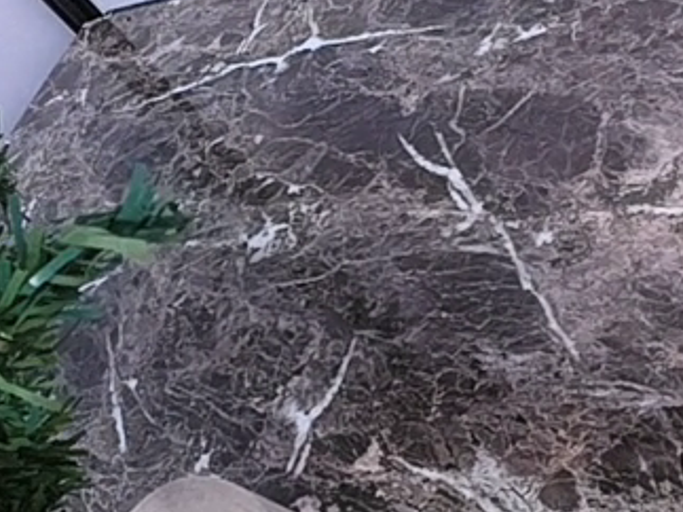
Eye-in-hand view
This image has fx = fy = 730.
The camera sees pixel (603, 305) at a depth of 290 mm.
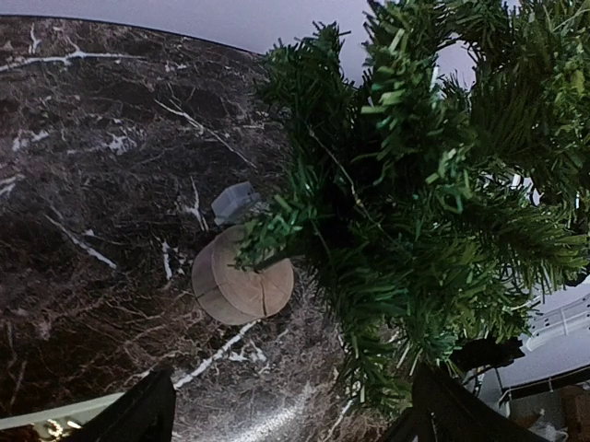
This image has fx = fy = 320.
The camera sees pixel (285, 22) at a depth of 564 mm.
